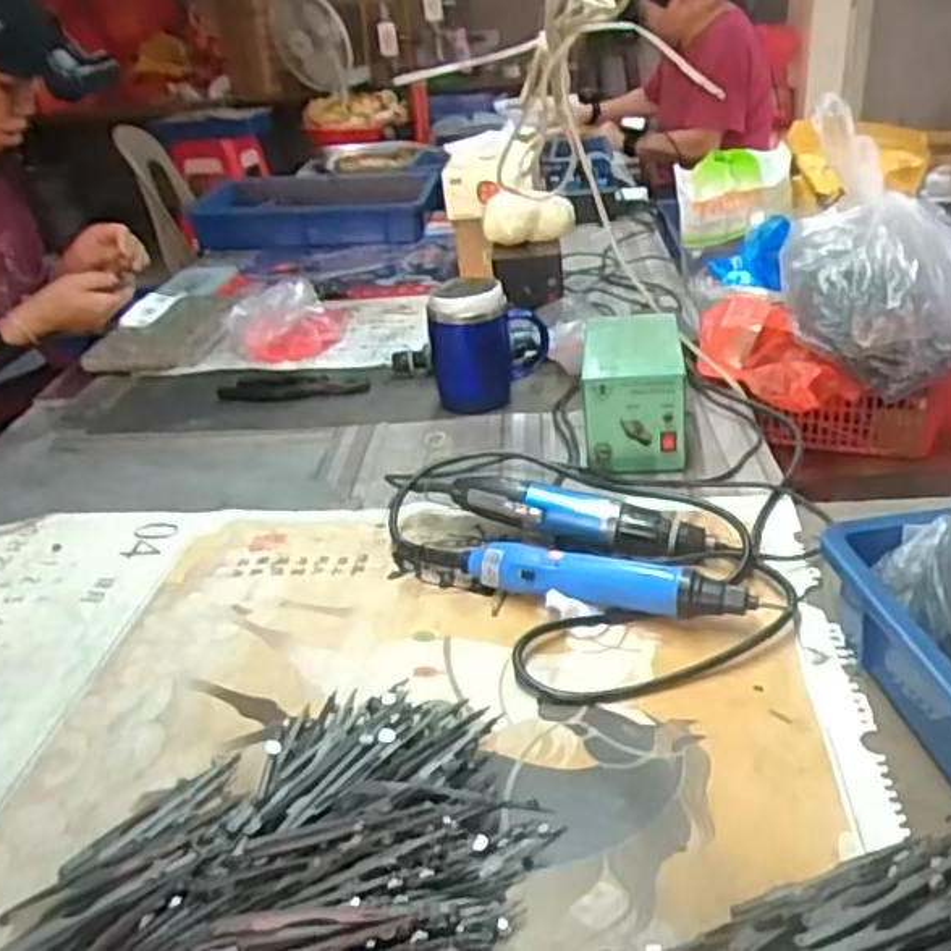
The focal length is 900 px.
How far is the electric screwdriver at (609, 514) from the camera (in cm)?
70.4
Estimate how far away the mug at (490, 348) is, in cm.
94.3
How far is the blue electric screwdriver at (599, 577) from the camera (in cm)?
65.6
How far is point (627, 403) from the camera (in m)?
0.80
